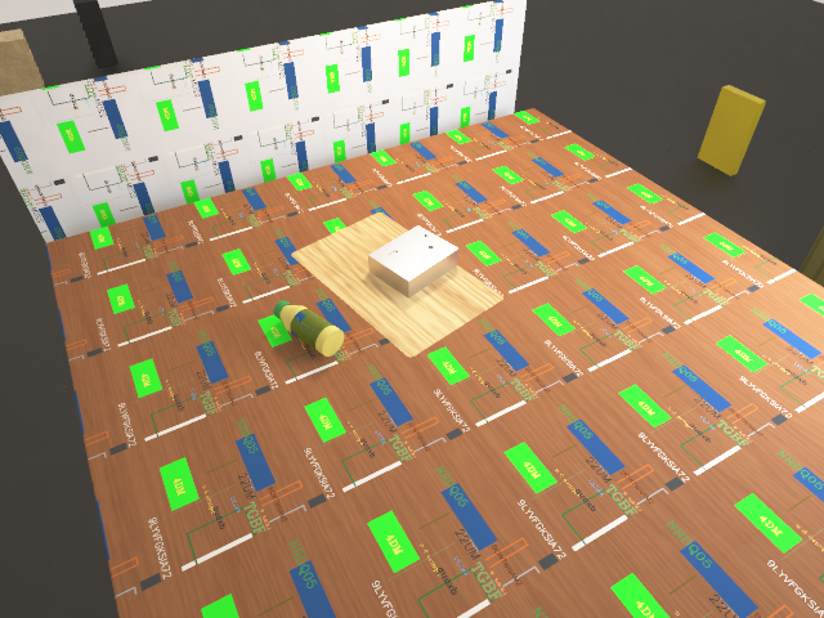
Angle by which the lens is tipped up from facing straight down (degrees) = 47
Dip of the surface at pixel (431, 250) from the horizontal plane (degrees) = 0
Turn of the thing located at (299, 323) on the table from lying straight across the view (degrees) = 40
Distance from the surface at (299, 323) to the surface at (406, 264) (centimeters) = 22.0
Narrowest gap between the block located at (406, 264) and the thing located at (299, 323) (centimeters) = 14.8
